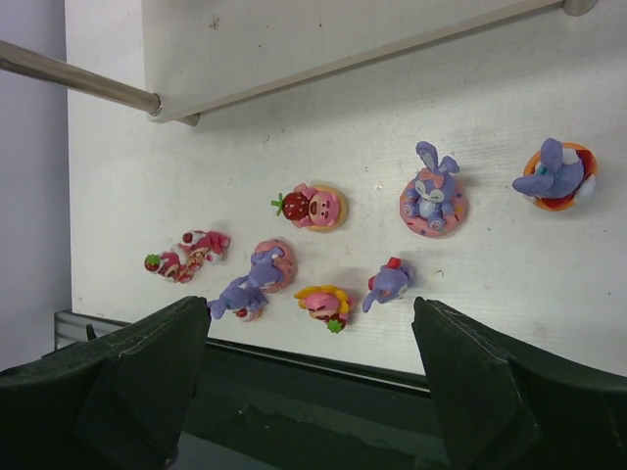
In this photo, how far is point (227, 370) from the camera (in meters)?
0.521

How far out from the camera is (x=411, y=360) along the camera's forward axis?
395mm

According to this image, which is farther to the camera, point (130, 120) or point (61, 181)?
point (61, 181)

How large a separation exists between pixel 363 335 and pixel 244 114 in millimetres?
315

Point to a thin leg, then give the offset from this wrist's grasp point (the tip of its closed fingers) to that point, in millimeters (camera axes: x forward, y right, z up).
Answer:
(79, 77), offset (253, -242, 183)

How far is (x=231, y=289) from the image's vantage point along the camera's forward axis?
458mm

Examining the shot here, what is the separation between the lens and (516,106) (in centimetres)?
34.3

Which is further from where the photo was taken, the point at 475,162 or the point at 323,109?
the point at 323,109

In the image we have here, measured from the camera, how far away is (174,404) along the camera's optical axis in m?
0.104

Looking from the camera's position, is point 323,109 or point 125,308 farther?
point 125,308

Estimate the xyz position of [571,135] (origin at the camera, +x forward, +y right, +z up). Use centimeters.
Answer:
(32.2, 22.0, 8.3)

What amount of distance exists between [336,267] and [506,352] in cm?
35.6

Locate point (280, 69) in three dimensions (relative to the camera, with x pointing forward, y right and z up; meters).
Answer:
(0.396, -0.032, 0.170)

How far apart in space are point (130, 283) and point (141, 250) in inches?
2.49

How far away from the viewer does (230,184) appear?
517mm

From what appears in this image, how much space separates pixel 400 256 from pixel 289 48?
24.1 cm

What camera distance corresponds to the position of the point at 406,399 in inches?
15.66

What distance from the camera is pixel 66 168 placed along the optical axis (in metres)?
0.751
